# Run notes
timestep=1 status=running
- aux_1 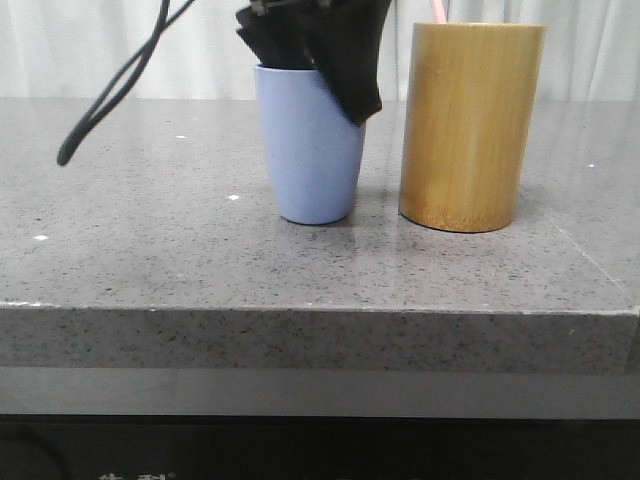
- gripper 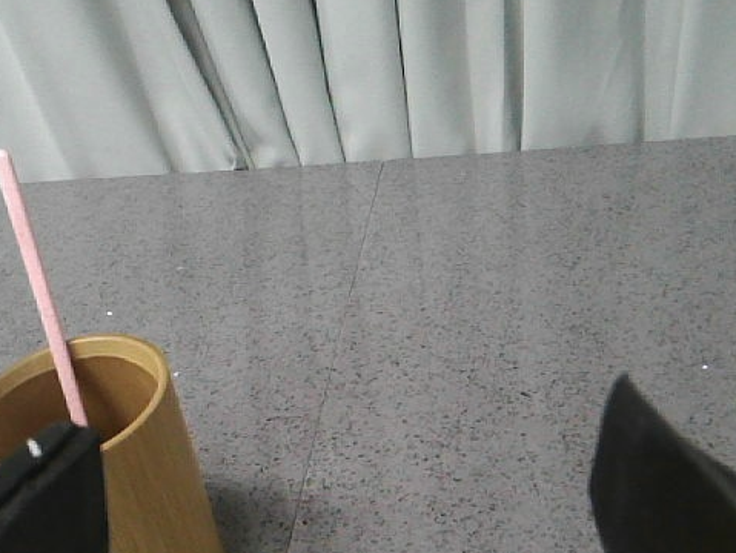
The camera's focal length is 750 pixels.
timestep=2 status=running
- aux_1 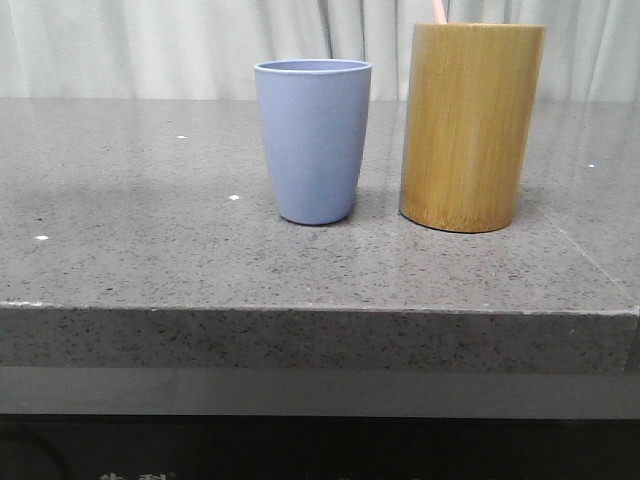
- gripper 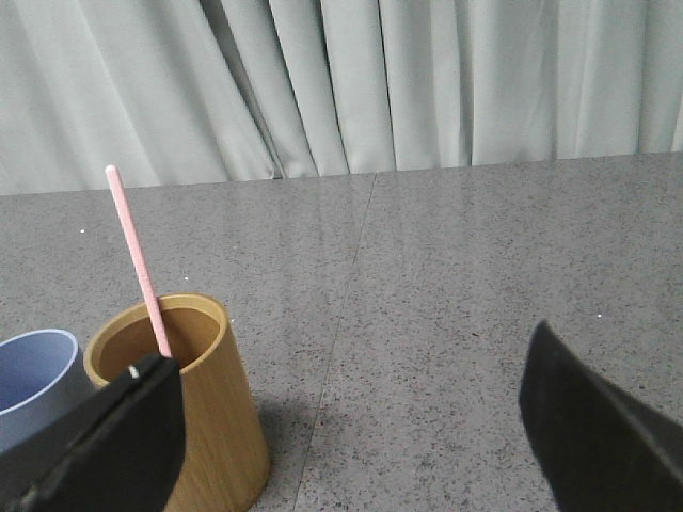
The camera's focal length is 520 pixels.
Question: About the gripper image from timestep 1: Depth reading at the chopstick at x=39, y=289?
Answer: The scene depth at the chopstick at x=39, y=289 is 28.9 cm.

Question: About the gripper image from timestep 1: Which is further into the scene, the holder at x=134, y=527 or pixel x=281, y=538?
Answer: Of the holder at x=134, y=527 and pixel x=281, y=538, the one farther from the camera is pixel x=281, y=538.

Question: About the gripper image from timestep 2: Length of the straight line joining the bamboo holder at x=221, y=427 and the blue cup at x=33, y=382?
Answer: A string stretched from the bamboo holder at x=221, y=427 to the blue cup at x=33, y=382 would measure 16.8 cm.

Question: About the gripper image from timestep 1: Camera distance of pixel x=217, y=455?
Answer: The scene depth at pixel x=217, y=455 is 44.7 cm.

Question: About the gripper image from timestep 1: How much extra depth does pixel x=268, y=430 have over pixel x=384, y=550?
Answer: The range offset of pixel x=268, y=430 beyond pixel x=384, y=550 is 8.0 cm.

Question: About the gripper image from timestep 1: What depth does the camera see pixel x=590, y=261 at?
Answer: From where the picture was taken, pixel x=590, y=261 is about 57.8 cm away.

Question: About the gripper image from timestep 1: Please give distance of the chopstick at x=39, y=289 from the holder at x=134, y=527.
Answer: The vector from the chopstick at x=39, y=289 to the holder at x=134, y=527 has a length of 9.9 cm.

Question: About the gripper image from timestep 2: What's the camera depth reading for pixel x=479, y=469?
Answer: Pixel x=479, y=469 has a depth from the camera of 34.9 cm.

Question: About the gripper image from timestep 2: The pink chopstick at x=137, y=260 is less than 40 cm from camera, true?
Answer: Yes

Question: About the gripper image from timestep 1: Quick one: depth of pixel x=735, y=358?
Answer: The range from the camera to pixel x=735, y=358 is 47.2 cm.

